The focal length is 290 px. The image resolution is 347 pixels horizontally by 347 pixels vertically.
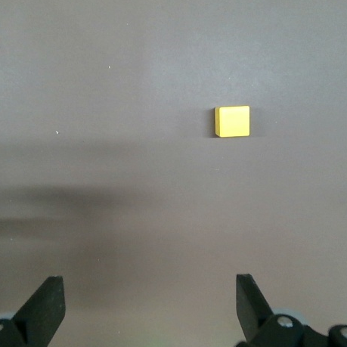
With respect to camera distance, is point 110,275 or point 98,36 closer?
point 98,36

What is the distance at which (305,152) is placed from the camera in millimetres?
546

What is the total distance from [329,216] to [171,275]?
33.5cm

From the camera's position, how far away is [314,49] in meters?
0.506

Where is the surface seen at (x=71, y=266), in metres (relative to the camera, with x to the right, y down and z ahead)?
(-0.209, 0.190, 0.593)

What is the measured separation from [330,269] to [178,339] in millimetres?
353

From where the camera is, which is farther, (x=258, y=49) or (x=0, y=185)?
(x=0, y=185)

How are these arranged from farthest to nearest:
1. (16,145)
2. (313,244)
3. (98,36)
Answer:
(313,244) > (16,145) > (98,36)

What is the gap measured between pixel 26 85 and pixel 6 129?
88 millimetres

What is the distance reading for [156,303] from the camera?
61.3cm

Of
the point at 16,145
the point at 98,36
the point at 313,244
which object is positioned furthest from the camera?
the point at 313,244

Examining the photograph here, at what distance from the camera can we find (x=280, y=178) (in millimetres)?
557

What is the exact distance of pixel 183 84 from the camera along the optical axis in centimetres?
51.7

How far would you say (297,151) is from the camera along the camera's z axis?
545 millimetres

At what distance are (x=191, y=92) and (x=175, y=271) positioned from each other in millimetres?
354

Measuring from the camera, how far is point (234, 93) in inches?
20.54

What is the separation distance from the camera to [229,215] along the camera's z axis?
57.2cm

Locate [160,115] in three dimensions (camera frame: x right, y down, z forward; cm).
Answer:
(-2.3, -10.4, 52.9)

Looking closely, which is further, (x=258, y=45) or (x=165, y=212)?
(x=165, y=212)

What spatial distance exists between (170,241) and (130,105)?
0.272 metres

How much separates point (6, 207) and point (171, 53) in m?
0.429

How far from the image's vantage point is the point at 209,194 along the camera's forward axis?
0.562m

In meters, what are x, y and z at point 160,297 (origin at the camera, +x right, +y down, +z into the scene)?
(-0.027, 0.260, 0.610)
